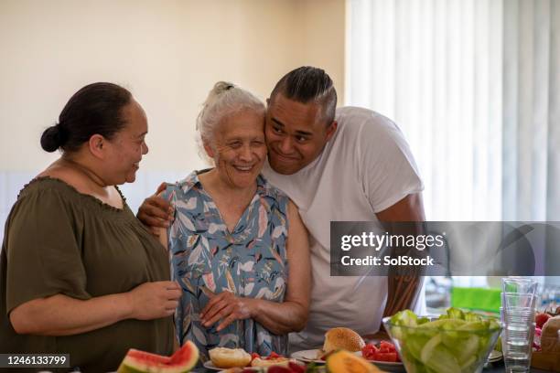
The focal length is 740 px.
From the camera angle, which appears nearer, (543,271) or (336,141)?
(336,141)

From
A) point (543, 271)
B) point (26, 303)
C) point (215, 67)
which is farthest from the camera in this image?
point (215, 67)

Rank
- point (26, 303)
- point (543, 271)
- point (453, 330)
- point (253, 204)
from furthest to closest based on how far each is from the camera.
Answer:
point (543, 271) > point (253, 204) > point (26, 303) > point (453, 330)

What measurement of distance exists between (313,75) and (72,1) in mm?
2056

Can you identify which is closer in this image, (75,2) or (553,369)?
(553,369)

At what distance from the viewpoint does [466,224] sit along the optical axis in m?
4.11

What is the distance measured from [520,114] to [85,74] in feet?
7.49

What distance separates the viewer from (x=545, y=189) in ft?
12.1

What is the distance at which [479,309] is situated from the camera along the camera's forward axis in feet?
13.2

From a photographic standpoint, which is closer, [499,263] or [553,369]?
[553,369]

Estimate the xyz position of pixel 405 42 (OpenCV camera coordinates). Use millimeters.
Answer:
(731, -838, 4281)

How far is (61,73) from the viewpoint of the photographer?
12.6ft

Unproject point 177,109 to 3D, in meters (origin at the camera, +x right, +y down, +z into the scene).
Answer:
(-0.60, -0.45, 4.31)

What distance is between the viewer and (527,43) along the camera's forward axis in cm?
373

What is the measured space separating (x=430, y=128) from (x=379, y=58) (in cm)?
56

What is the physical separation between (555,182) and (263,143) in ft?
6.45

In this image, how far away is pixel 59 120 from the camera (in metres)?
1.96

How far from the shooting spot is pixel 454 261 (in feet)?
13.7

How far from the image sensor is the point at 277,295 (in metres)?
2.26

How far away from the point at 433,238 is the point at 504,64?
1.31m

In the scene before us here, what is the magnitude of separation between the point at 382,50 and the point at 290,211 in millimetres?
2281

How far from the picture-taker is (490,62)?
3904mm

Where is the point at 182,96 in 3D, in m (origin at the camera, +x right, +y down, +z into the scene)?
(-0.57, -0.53, 4.34)
